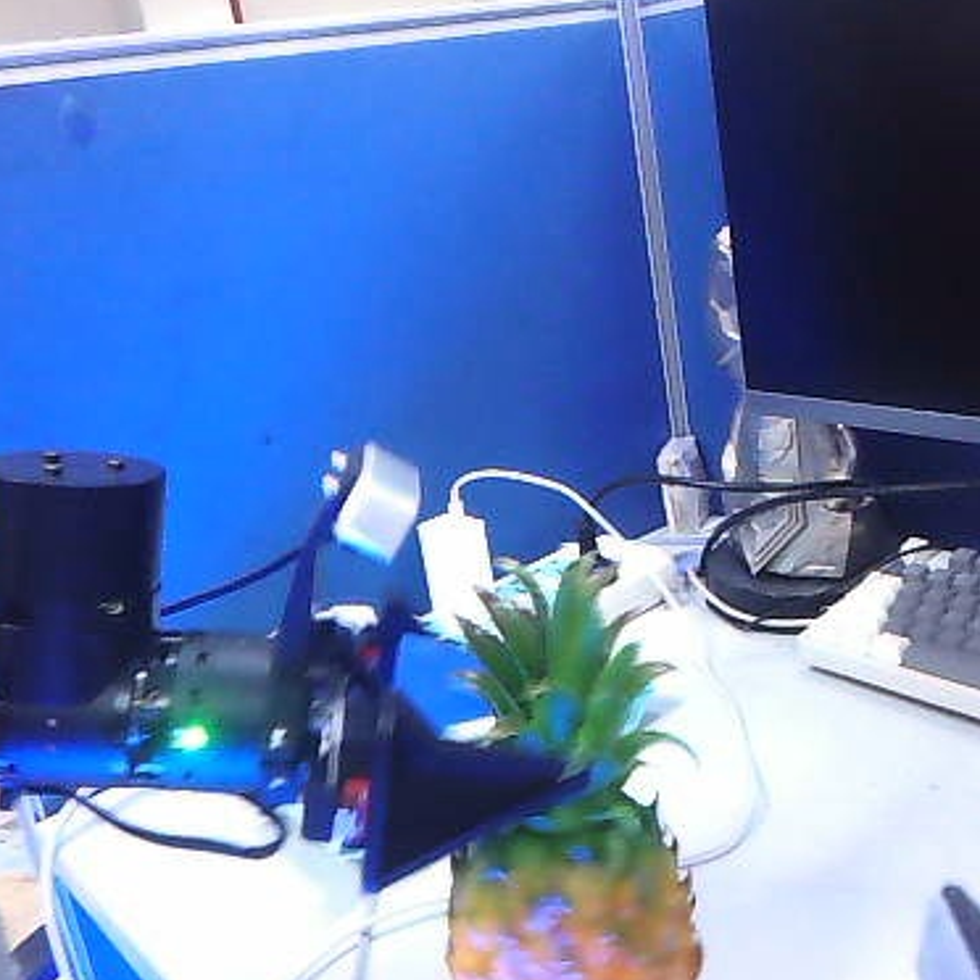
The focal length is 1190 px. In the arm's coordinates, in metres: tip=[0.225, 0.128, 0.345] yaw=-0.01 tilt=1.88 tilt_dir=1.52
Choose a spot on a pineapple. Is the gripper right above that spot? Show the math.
Pineapple: pixel (575, 947)
Where the gripper would land: below the picture
Offset right in the picture ≈ -0.024 m
Offset up in the picture ≈ 0.307 m
Picture right, in the arm's axes = (cos(yaw), sin(yaw)) = (cos(-0.01), sin(-0.01)) = (1.000, -0.010)
Picture up, in the arm's axes = (-sin(yaw), cos(yaw)) = (0.010, 1.000)
Move = offset right · picture right + offset up · picture up = -0.024 · (1.000, -0.010) + 0.307 · (0.010, 1.000) = (-0.021, 0.307) m
Target = tip + move = (0.225, 0.128) + (-0.021, 0.307) = (0.204, 0.435) m
Length of the move = √((-0.021)² + 0.307²) = 0.308 m
Lined up (within 0.02 m)? 0.308 ≥ 0.02, so no
